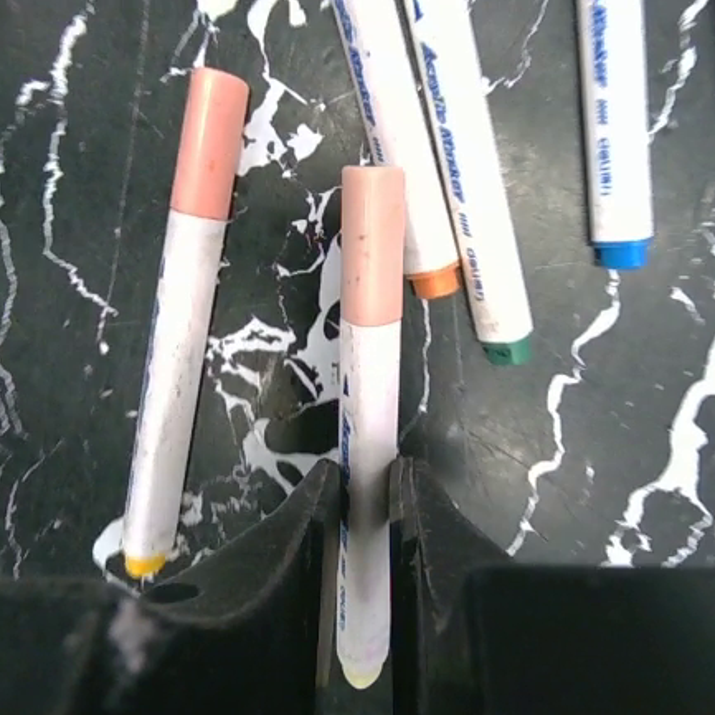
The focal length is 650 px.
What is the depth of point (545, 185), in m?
0.152
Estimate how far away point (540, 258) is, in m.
0.156
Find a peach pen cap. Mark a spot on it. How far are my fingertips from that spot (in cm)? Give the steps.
Where the fingertips would meet: at (368, 470), depth ≈ 14.9 cm
Peach pen cap: at (213, 123), depth ≈ 13.5 cm
Ahead = object depth - fingertip depth = 13.5 - 14.9 = -1.4 cm
Right of the fingertips ≈ -3.2 cm
Down from the fingertips ≈ -7.4 cm
Straight-line distance = sqrt(ahead^2 + right^2 + down^2) = sqrt((-1.4)^2 + (-3.2)^2 + (-7.4)^2) = 8.2 cm
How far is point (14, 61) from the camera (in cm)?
14.0
